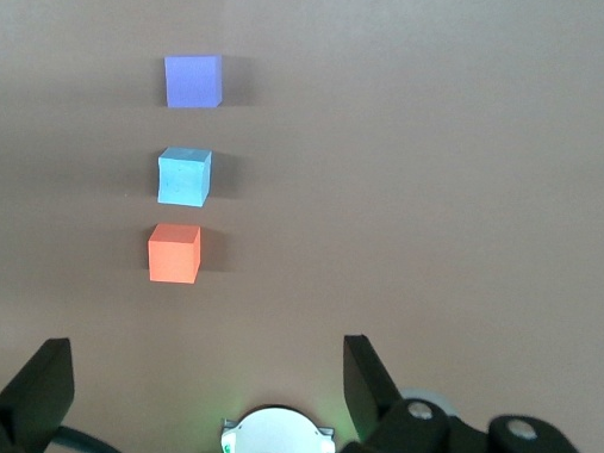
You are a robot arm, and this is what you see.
the blue block @ column 194, row 75 left-right relation to gripper: left
fingertip-to-sky-blue block @ column 184, row 167 distance (inches): 16.8
remaining stroke from fingertips to the blue block @ column 194, row 75 (inches): 15.6
wrist frame vert delta from the tool axis to the blue block @ column 194, row 75 (inches): 5.2 up
